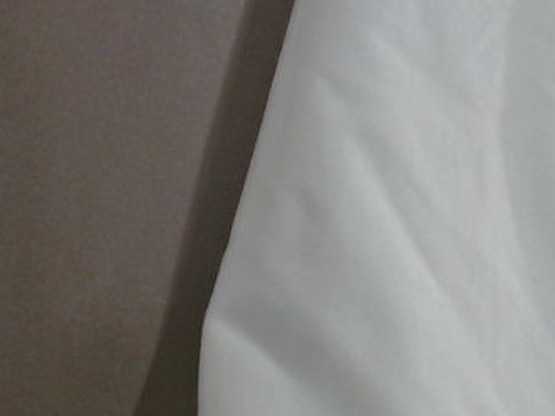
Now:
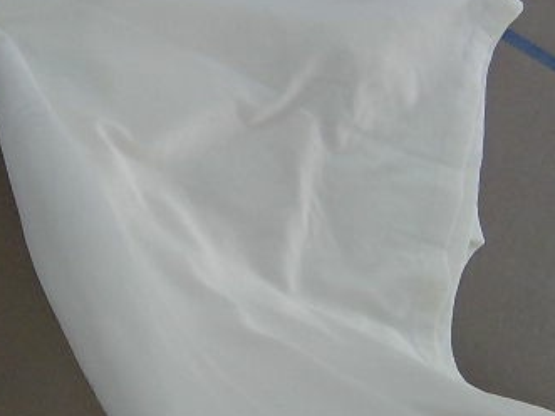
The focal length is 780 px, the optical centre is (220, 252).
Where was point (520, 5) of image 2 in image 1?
out of view
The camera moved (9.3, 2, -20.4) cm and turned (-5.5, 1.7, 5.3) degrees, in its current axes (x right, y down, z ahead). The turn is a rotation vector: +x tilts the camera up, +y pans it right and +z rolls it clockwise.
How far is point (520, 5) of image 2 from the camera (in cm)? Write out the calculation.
In image 1: out of view, so can't triangulate
Estimated depth ≈ 53.6 cm
